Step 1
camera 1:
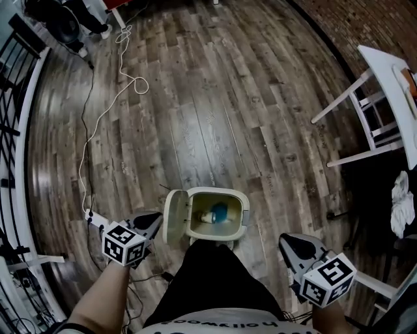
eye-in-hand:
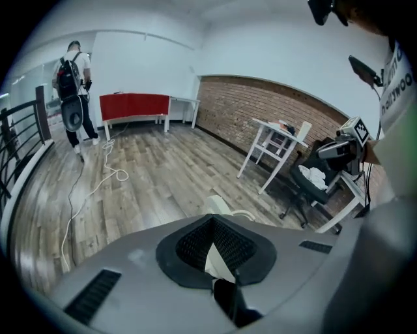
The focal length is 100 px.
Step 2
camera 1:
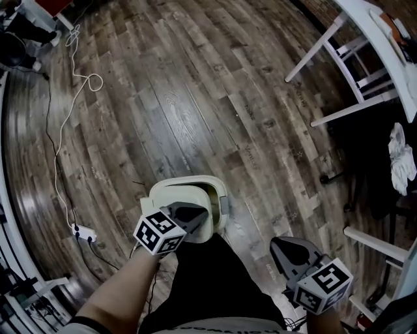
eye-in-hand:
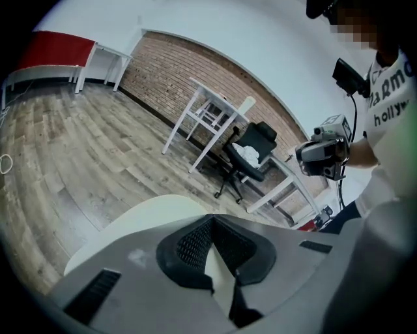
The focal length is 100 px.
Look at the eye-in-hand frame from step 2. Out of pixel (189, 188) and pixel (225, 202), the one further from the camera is pixel (225, 202).
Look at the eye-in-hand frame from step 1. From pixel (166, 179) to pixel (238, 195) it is 0.79 m.
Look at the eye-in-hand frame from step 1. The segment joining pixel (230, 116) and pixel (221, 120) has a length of 0.28 m.
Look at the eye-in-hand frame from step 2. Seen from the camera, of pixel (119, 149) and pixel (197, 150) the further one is pixel (197, 150).
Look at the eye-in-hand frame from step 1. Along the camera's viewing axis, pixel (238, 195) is 1.05 m out.
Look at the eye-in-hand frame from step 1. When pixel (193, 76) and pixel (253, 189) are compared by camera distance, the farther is pixel (193, 76).
